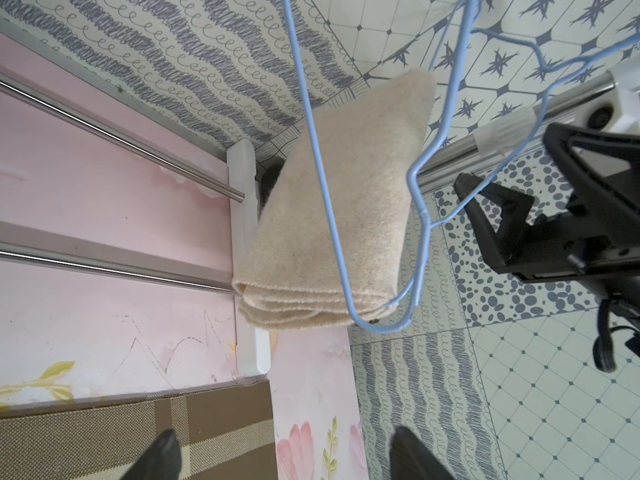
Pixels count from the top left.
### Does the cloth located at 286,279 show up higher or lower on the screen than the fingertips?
higher

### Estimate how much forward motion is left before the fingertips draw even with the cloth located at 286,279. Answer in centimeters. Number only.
19.2

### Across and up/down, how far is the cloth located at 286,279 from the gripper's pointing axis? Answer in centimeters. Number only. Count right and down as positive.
0.1, 5.0

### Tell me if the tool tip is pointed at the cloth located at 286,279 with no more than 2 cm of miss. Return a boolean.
false

